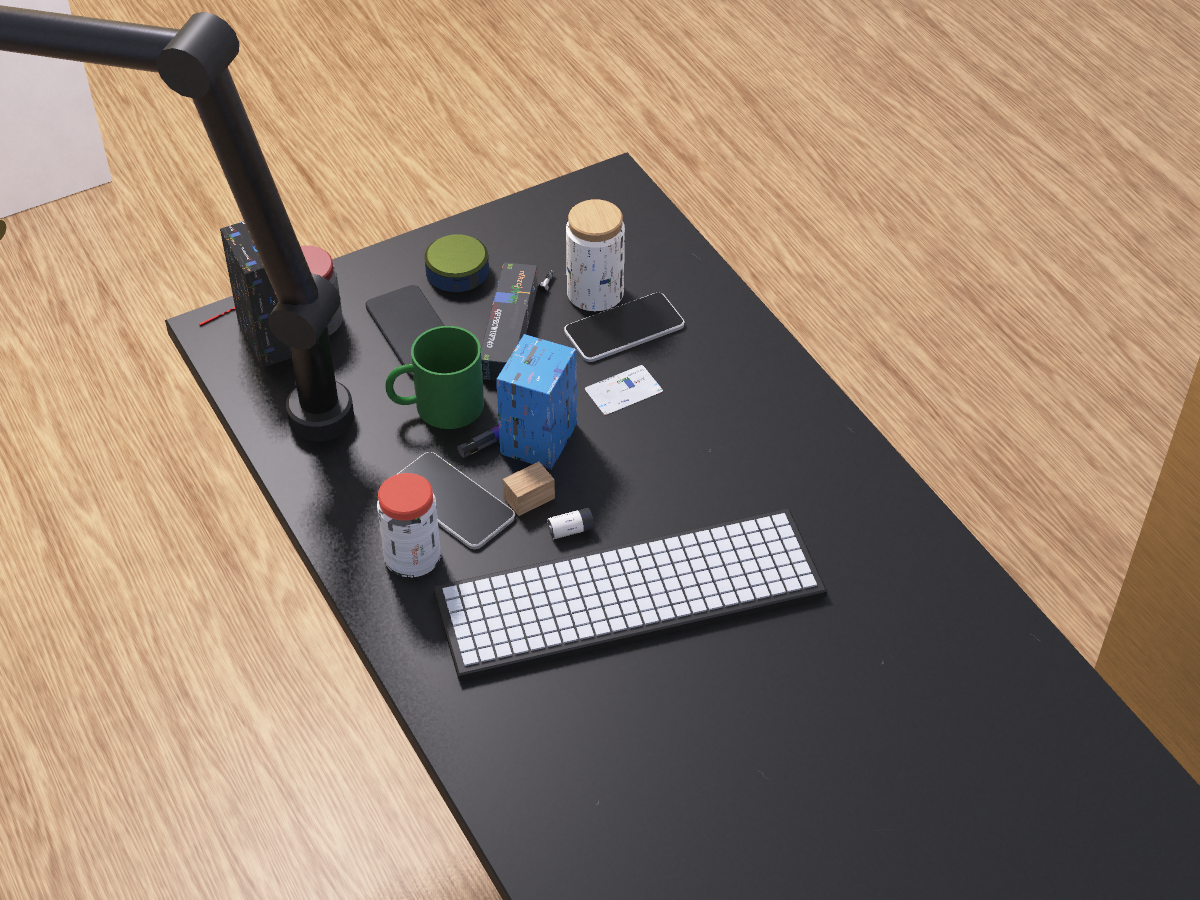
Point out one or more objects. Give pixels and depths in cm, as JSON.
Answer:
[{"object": "phone", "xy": [623, 327], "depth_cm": 246.8}, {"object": "box", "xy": [537, 401], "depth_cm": 223.0}]

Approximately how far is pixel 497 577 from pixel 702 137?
2194 mm

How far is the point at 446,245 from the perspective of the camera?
253.3 centimetres

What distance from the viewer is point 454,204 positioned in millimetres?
4027

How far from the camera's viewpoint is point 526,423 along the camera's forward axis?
226.7 cm

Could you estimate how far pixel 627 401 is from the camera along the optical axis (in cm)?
238.9

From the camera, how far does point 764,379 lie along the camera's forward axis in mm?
2417

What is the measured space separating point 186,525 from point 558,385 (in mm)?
1403

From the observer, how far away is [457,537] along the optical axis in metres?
2.236

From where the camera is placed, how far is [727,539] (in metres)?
2.219

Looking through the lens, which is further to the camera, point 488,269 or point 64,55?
point 488,269

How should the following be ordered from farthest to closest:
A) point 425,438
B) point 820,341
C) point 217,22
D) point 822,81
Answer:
point 822,81 > point 820,341 > point 425,438 > point 217,22

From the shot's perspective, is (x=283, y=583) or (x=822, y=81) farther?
(x=822, y=81)

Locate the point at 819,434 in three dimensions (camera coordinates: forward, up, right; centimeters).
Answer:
(235.3, 1.9, 27.3)

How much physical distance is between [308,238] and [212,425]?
546 mm

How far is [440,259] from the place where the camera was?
2.515m

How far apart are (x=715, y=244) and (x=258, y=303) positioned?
68.72 inches

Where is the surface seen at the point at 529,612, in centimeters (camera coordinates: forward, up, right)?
(214.7, -18.4, -8.0)
